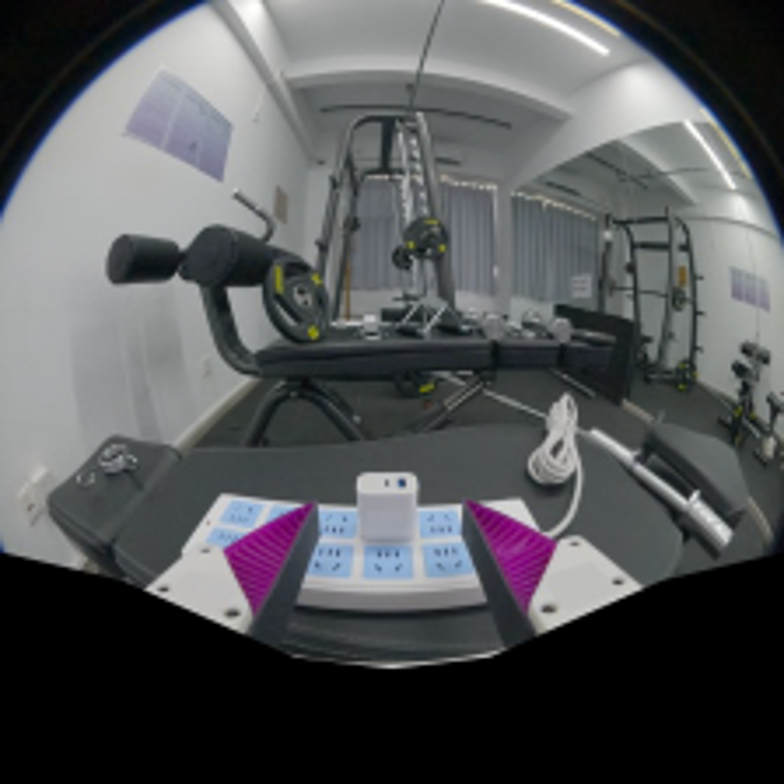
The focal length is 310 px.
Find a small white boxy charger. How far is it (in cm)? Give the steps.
Location: (386, 505)
Edges: (358, 507), (414, 507)
Size in pixels = 414 − 358 = 56 px
Actual size ≈ 4.1 cm
Distance = focal length × actual size / size in pixels = 310 × 4.1 / 56 = 22.7 cm
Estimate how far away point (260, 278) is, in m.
0.700
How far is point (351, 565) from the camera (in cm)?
19.7
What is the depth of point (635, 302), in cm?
359.7
